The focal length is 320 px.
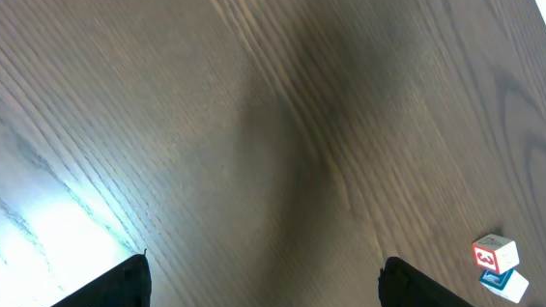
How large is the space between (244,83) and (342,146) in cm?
11.7

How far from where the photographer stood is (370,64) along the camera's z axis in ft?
1.09

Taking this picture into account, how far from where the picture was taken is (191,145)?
0.918 ft

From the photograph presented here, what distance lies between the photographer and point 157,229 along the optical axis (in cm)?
27.2

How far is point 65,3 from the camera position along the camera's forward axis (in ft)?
0.82

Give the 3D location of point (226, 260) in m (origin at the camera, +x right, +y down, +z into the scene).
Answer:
(-0.044, 0.100, 0.291)

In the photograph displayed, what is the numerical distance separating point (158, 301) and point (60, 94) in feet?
0.64

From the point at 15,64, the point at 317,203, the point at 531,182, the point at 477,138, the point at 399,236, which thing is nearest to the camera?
the point at 15,64

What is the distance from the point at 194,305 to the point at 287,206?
126mm

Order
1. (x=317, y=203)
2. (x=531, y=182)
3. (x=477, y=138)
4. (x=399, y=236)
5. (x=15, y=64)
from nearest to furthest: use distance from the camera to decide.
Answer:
(x=15, y=64) → (x=317, y=203) → (x=399, y=236) → (x=477, y=138) → (x=531, y=182)

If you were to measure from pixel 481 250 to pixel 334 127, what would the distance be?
0.766ft

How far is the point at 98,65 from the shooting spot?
256 millimetres

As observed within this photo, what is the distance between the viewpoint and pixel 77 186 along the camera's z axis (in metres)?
0.25

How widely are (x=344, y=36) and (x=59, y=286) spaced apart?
34.6 centimetres

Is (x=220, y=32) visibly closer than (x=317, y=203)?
Yes

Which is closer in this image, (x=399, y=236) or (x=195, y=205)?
(x=195, y=205)

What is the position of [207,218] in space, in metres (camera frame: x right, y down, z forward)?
(-0.060, 0.060, 0.285)

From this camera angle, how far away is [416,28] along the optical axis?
349 millimetres

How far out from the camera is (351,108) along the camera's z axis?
0.33 meters

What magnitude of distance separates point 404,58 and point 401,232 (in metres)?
0.19

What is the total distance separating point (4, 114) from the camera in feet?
0.78

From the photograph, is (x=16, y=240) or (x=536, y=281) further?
(x=536, y=281)

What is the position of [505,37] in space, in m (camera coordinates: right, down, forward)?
(0.283, -0.142, 0.388)
